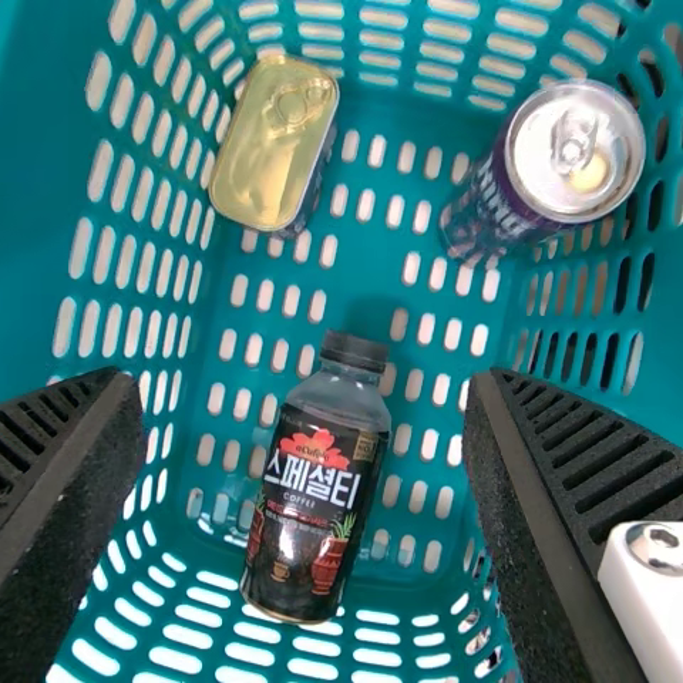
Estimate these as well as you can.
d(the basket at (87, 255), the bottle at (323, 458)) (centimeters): 16
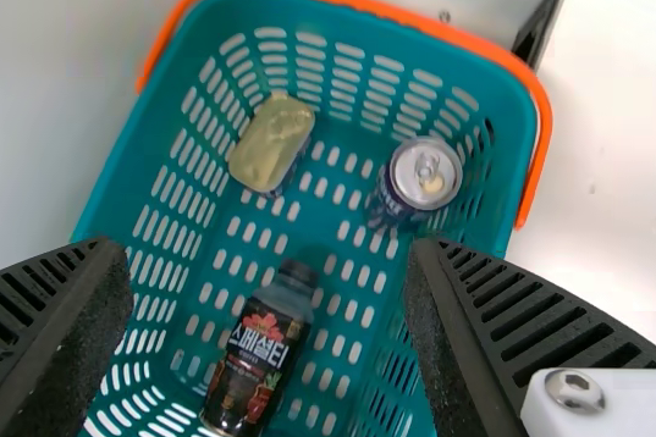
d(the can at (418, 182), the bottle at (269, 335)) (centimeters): 18
